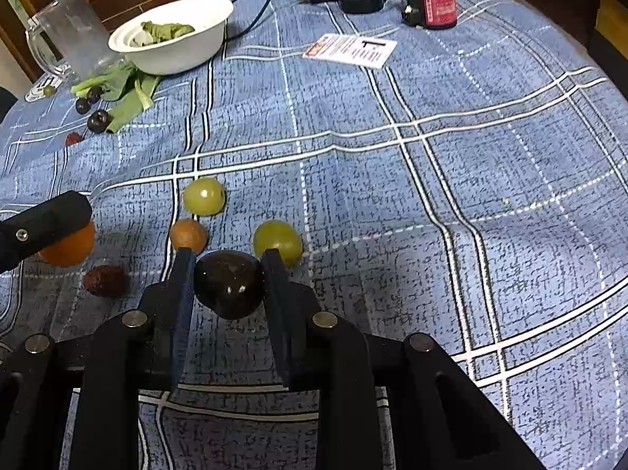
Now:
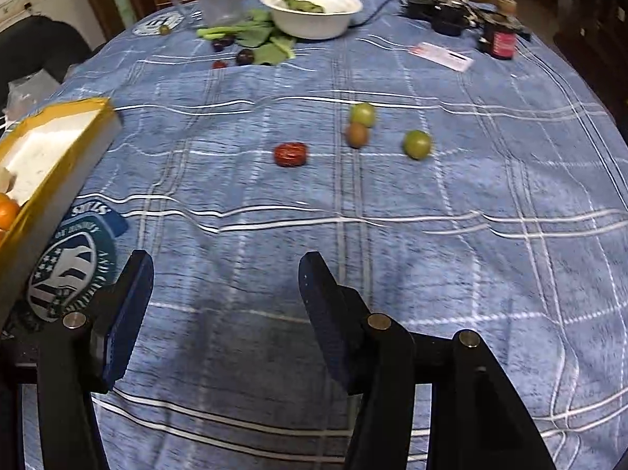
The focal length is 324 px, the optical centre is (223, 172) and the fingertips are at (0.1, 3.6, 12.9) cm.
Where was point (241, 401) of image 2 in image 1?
out of view
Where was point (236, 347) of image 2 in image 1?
out of view
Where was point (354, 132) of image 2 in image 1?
[178, 235]
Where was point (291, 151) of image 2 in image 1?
[96, 278]
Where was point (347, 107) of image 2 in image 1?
[187, 184]
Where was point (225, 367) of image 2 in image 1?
out of view
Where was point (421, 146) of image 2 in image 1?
[277, 252]
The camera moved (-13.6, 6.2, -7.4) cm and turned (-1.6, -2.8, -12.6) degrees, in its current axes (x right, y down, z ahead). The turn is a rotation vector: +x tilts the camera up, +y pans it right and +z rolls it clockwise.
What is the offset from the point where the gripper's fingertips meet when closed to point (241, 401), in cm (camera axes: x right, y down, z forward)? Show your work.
Match in image 1: out of view, so can't triangulate
Depth ≈ 14.3 cm
Right of the camera ≈ 1.0 cm
Down from the camera ≈ 12.4 cm
Offset = (right, down, depth) − fingertips = (1.0, 12.4, 14.3) − (0.1, 3.6, 12.9) = (0.9, 8.8, 1.4) cm
Would closing now pinch that exact spot? no
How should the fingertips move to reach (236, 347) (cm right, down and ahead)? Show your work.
Match in image 1: out of view, so can't triangulate
Depth ≈ 16.7 cm
Right of the camera ≈ 0.7 cm
Down from the camera ≈ 10.1 cm
Offset = (right, down, depth) − fingertips = (0.7, 10.1, 16.7) − (0.1, 3.6, 12.9) = (0.6, 6.5, 3.8) cm
Would closing now pinch that exact spot? no
